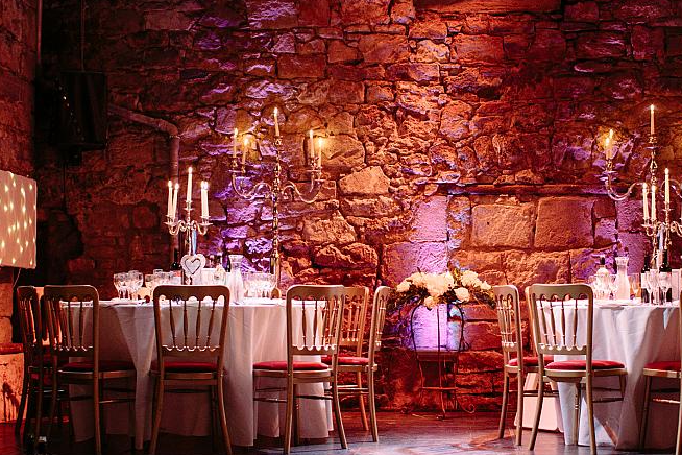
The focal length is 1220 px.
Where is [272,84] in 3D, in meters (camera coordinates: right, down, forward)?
(-0.55, -1.16, 9.94)

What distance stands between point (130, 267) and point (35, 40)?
78.2 inches

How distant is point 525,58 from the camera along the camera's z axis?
9722mm

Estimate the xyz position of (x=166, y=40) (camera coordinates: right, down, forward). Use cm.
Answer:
(-141, -152, 1002)

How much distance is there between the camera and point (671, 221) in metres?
9.23

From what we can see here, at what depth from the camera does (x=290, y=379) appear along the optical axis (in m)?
6.98

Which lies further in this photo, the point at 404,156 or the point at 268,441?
the point at 404,156

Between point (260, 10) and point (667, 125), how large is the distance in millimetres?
3416

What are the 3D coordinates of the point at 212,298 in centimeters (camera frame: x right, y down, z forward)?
(-73, 41, 698)

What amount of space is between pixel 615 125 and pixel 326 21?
2.47 metres

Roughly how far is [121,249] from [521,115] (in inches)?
134

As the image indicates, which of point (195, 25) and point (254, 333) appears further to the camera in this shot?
point (195, 25)

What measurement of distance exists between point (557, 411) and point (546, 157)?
2443mm

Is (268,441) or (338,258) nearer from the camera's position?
(268,441)

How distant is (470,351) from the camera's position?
958 centimetres

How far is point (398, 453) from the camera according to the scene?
22.9 feet

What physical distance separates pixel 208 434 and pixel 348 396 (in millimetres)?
1094

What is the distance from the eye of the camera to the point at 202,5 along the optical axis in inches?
394

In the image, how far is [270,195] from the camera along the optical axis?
32.4 ft

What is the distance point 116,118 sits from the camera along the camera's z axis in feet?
32.8

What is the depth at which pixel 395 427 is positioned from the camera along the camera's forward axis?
27.9 feet
